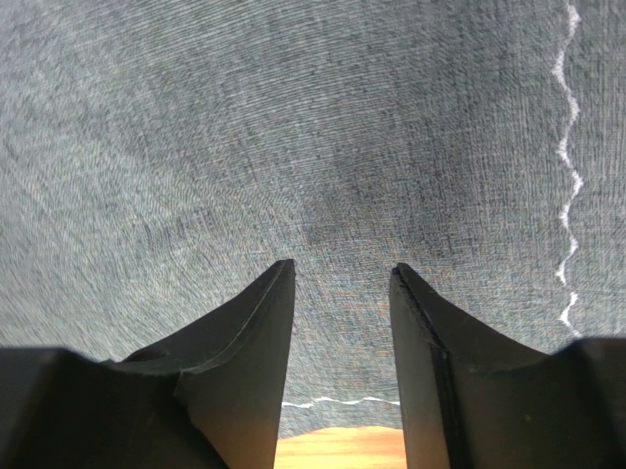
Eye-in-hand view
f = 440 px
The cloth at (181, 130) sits 7.3 centimeters from the gripper's fingertips.
